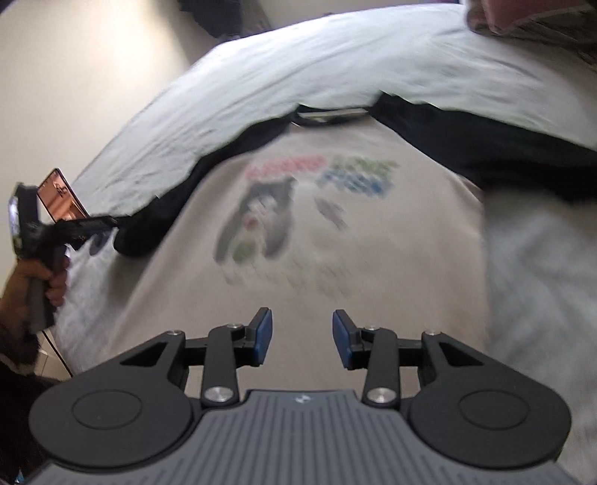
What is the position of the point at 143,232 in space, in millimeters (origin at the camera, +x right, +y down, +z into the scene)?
(-211, -21, 330)

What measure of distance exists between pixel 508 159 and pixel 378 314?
202 mm

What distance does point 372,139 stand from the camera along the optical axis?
0.304 meters

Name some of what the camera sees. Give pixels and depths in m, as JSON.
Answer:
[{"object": "beige shirt", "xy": [336, 269], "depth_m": 0.222}]

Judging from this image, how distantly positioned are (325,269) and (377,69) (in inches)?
16.89

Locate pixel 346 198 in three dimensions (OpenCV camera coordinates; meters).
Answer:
(0.044, -0.048, 0.263)

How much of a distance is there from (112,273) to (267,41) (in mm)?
1193

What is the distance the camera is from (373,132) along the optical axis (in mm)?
311

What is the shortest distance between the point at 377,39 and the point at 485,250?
67.9 cm

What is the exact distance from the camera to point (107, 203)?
1.762 ft

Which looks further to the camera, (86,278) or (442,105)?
(86,278)

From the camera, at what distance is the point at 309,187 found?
29.2 cm

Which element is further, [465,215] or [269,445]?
[465,215]

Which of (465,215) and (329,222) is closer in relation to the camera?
(465,215)

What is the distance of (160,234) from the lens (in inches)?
13.12

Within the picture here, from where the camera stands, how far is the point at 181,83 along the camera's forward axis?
1085mm

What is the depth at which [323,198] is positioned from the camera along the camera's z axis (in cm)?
27.4

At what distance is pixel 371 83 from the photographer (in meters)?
0.402
